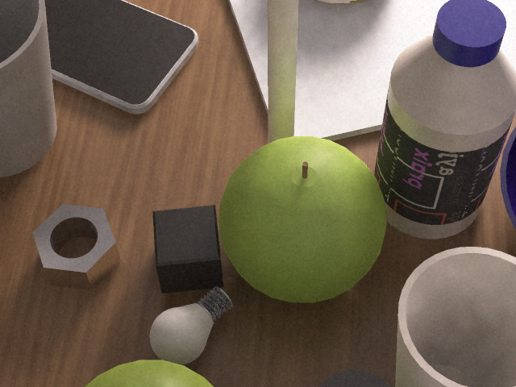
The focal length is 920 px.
How far back from the lens is the bulb at (187, 327)? Tell me briefly.
The camera is 441mm from the bulb at (187, 327).

Is distance camera to the nut at (70, 229) smaller than 1000mm? (yes/no)
Yes

depth check: the spot at (36, 145) vs the spot at (475, 339), which is farther
Tell me briefly.
The spot at (36, 145), I'd say.

Am I right that the bottle at (446, 121) is closer to the camera than the spot at (364, 87), or not? (yes/no)
Yes

Estimate the distance between the camera and the cube at (187, 248). Tell me briefly.
The cube at (187, 248) sits about 458mm away.

Relative to the camera, is the spot at (478, 70) farther off than the spot at (355, 304)? (yes/no)
No

